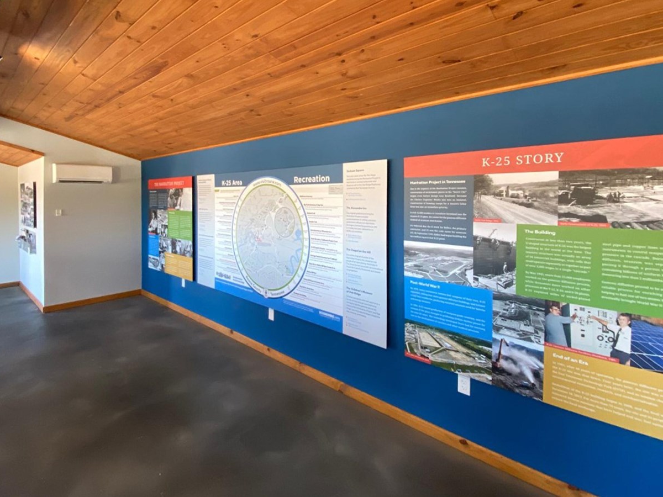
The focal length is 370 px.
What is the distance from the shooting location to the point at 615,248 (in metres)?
2.03

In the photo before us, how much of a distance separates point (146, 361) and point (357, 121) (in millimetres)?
3196

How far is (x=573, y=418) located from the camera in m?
2.22

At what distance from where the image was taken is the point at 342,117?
3133 millimetres

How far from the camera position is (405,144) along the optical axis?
2823mm

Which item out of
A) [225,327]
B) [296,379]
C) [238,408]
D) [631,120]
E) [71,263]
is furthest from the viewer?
[71,263]

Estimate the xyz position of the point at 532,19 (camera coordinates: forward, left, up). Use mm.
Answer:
(1703, -856, 991)

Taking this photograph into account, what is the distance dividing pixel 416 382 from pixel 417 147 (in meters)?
1.74

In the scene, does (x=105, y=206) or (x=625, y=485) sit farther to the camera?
(x=105, y=206)

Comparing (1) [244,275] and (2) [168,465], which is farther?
(1) [244,275]

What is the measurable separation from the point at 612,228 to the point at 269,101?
2396 millimetres

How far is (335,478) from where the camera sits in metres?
2.33

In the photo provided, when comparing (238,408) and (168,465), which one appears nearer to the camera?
(168,465)

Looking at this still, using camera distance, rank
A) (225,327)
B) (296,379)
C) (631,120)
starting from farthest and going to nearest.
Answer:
(225,327) → (296,379) → (631,120)

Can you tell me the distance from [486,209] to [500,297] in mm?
553

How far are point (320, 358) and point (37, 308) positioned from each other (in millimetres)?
4836

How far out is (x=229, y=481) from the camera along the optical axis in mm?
2229

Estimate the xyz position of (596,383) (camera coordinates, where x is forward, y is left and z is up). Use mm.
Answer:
(2117, -1384, -714)

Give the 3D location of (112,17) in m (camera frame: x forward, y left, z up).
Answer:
(2.07, 1.28, 1.35)

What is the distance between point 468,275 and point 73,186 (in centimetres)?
577

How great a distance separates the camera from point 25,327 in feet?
15.0

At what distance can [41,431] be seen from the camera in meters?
2.55

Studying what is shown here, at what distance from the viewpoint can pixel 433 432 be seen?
9.16 ft
